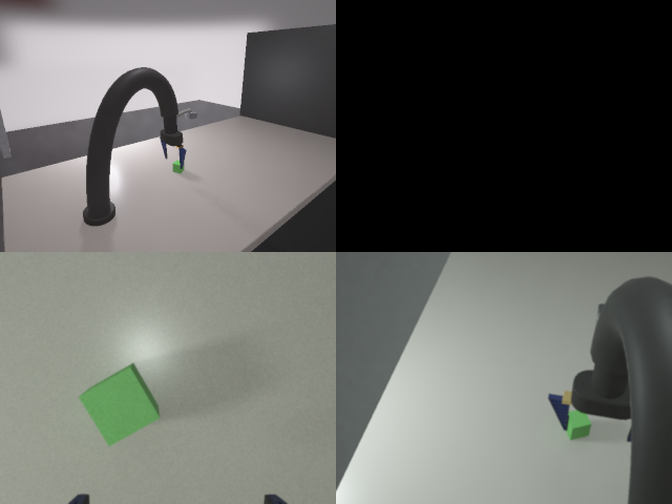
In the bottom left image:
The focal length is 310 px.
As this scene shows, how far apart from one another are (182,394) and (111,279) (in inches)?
3.66

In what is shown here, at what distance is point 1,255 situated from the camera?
19.8 cm

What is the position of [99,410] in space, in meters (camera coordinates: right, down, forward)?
(-0.040, 0.020, 0.179)

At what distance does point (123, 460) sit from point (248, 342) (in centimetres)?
12.2

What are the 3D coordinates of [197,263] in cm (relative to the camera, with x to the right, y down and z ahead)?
(2.0, -7.7, 20.6)

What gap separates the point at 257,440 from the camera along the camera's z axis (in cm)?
22.4

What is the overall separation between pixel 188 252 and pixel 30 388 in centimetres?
14.2

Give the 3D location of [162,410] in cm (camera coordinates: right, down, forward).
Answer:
(-0.4, 2.3, 21.7)

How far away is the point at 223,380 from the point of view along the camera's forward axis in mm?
217

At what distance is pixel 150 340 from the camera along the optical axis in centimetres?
21.0

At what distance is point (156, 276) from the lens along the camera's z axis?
0.673 ft

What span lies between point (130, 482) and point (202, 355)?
0.344 feet

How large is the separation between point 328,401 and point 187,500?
12.5 cm

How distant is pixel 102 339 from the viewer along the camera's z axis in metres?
0.21

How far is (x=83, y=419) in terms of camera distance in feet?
0.70

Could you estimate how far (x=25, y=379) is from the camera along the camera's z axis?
0.685 feet

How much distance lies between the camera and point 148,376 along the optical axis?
21.3 centimetres
